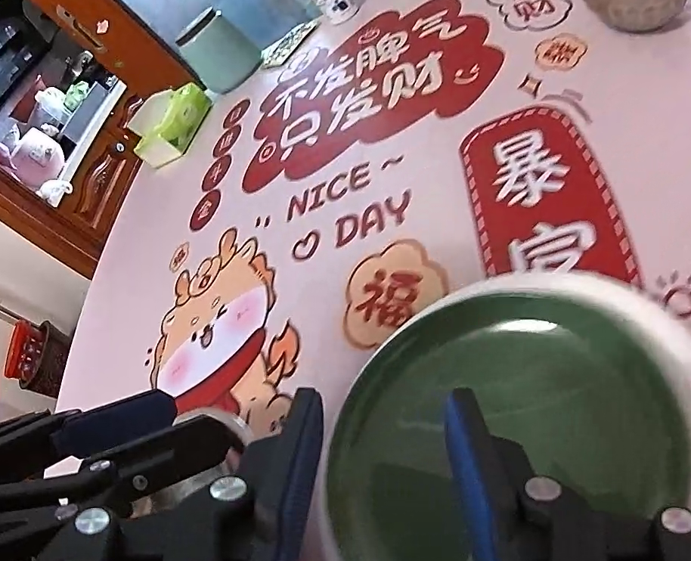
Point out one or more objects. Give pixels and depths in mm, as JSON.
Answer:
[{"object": "green plate", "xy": [518, 426], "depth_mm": 199}]

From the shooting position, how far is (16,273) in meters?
1.482

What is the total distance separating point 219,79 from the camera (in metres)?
0.738

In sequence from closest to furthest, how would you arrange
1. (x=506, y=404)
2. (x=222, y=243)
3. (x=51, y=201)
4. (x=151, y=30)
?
(x=506, y=404) → (x=222, y=243) → (x=151, y=30) → (x=51, y=201)

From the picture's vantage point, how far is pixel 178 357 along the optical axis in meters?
0.440

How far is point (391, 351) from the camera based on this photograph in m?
0.249

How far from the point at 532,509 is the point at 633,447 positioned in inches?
5.18

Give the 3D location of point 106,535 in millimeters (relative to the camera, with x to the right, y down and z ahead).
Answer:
(-43, 44, 64)

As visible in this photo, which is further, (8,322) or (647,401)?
(8,322)

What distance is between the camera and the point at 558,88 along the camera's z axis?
0.327m

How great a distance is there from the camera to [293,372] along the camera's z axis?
341 mm

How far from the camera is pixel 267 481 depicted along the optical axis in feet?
0.283

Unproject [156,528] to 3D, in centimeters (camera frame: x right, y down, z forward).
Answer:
(-3.6, 4.6, 7.3)

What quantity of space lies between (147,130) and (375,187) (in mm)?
516

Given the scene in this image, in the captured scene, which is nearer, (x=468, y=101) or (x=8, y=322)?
(x=468, y=101)

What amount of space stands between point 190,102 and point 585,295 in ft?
2.383

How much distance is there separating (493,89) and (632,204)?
0.182 meters

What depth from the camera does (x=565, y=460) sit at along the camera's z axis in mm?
177
